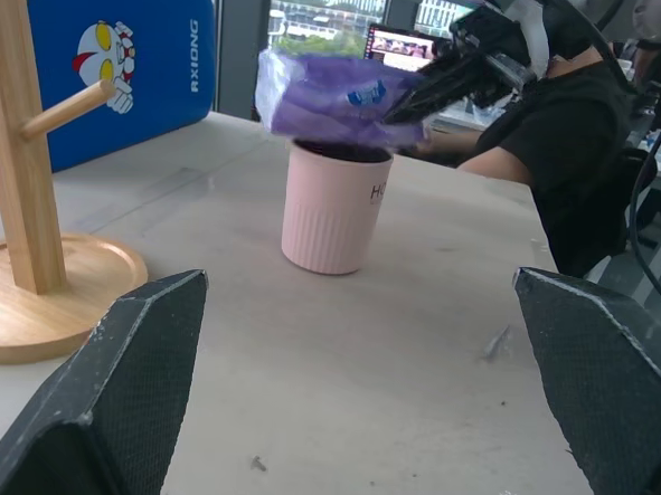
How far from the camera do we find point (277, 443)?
0.659 ft

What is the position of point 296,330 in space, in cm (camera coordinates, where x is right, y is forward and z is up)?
(-2.1, 27.6, -5.2)

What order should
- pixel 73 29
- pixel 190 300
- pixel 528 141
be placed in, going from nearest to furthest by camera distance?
pixel 190 300
pixel 73 29
pixel 528 141

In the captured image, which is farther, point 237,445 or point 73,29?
point 73,29

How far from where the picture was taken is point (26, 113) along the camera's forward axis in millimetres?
208

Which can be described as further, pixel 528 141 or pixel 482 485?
pixel 528 141

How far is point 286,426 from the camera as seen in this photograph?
210 millimetres

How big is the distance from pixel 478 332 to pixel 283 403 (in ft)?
0.48

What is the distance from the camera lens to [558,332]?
7.9 centimetres

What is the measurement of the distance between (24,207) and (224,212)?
0.20 metres

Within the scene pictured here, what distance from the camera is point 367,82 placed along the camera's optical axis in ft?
0.98

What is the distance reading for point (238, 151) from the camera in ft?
1.92

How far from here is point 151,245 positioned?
34.0 centimetres

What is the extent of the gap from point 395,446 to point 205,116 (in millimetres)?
593

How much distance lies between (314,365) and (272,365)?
2.4 cm

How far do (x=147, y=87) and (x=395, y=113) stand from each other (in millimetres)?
347

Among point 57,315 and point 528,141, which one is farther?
point 528,141

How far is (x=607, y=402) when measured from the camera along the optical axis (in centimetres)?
7.0

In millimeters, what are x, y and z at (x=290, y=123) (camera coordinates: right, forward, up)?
(-27, 295, 83)

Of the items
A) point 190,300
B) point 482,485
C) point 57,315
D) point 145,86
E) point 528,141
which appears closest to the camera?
point 190,300

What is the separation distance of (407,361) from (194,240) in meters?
0.20

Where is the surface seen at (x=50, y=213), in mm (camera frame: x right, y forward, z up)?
(-155, 240, 19)

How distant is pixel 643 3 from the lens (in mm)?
310
